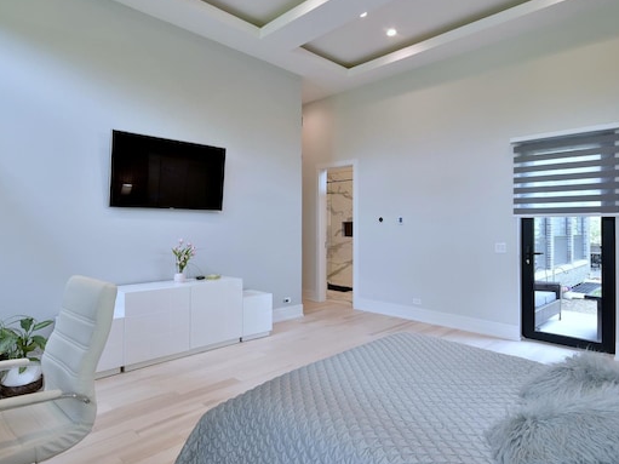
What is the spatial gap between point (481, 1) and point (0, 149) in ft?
15.4

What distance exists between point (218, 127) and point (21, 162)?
2067 mm

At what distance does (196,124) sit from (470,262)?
12.1 ft

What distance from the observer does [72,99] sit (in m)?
3.24

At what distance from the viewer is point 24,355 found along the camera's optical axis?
2772 mm

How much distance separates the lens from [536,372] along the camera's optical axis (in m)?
1.80

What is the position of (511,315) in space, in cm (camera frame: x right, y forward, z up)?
(230, 443, -95)

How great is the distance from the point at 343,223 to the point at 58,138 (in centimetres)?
543

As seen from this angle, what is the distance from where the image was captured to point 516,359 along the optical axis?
2001 mm

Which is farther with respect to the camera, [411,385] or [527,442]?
[411,385]

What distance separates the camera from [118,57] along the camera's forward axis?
11.6ft

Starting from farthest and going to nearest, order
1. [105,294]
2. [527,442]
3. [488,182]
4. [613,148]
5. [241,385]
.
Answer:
1. [488,182]
2. [613,148]
3. [241,385]
4. [105,294]
5. [527,442]

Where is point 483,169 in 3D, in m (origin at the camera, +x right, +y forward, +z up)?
(2.09, 4.61, 0.77)

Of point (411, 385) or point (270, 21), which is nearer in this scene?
point (411, 385)

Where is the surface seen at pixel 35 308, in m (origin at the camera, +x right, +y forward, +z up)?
(-2.38, 3.10, -0.66)

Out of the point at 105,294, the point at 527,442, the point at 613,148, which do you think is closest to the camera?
the point at 527,442

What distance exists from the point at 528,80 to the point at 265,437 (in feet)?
15.2

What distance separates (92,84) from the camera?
3.36 meters

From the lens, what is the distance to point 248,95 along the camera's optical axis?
15.4 feet

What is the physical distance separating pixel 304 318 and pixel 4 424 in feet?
13.1

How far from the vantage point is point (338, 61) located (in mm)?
5220

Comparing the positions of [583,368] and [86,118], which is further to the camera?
[86,118]

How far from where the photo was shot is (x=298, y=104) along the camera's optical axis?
17.4 feet
